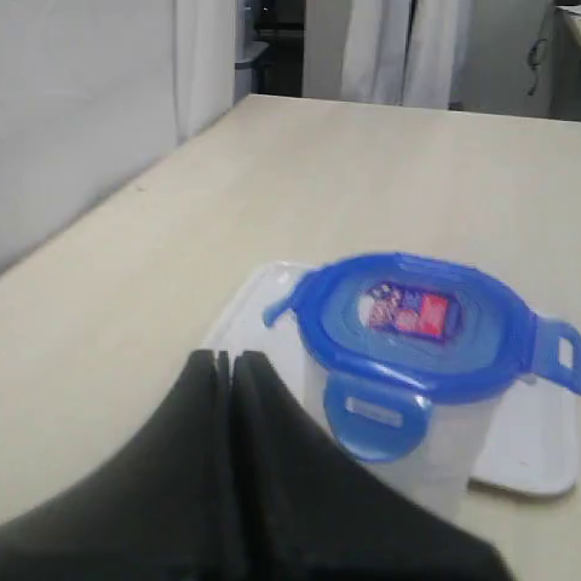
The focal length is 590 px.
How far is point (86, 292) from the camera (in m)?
0.539
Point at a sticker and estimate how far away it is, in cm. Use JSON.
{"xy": [392, 308], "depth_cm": 22.3}
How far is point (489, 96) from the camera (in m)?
2.109
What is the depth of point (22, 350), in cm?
47.3
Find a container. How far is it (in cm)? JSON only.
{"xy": [416, 341], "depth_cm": 20.7}
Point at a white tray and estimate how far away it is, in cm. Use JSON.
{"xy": [530, 453], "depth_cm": 37.3}
